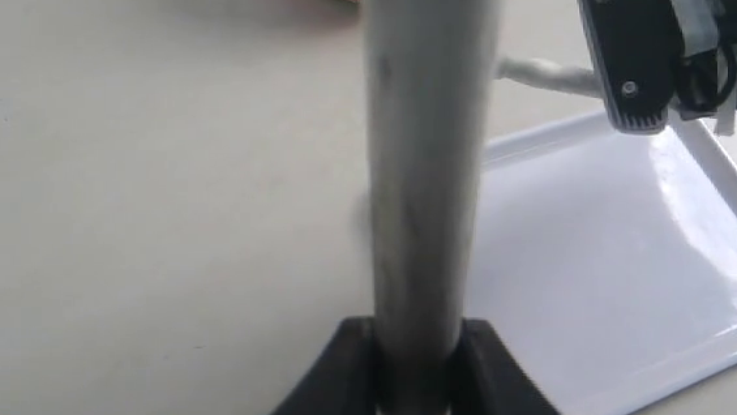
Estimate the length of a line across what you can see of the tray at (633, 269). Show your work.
True size ≈ 19.6 cm
Edge pixels: (561, 121), (685, 387)
Size in pixels = sqrt((685 - 561)^2 + (387 - 121)^2) = 293 px
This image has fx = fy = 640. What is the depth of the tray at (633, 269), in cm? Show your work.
Distance from the camera = focal length * true size / size in pixels = 640 * 19.6 / 293 = 42.8 cm
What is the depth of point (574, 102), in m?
0.49
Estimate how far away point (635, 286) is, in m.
0.41
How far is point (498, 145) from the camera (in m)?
0.46
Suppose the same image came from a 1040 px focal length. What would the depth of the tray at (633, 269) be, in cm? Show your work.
Distance from the camera = focal length * true size / size in pixels = 1040 * 19.6 / 293 = 69.6 cm
